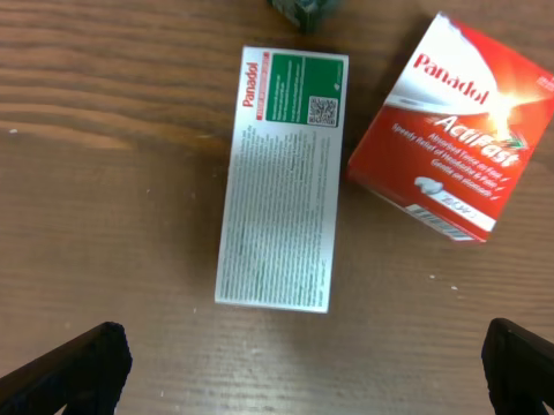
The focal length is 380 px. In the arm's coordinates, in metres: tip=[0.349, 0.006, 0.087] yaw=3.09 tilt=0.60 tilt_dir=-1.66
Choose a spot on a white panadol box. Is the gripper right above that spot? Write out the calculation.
White panadol box: pixel (275, 261)
Going straight down, the gripper lands at: (290, 308)
Gap right in the picture: about -0.007 m
Gap up in the picture: about 0.021 m
Picture right, in the arm's axes = (cos(yaw), sin(yaw)) = (cos(3.09), sin(3.09)) = (-0.999, 0.052)
Picture up, in the arm's axes = (-sin(yaw), cos(yaw)) = (-0.052, -0.999)
Move = gap right * picture right + gap up * picture up = -0.007 * (-0.999, 0.052) + 0.021 * (-0.052, -0.999) = (0.006, -0.021) m
New position = tip + move = (0.349, 0.006) + (0.006, -0.021) = (0.355, -0.015) m
Distance to move = sqrt(0.006^2 + (-0.021)^2) = 0.022 m
Lined up (within 0.02 m)? 0.022 >= 0.02, so no
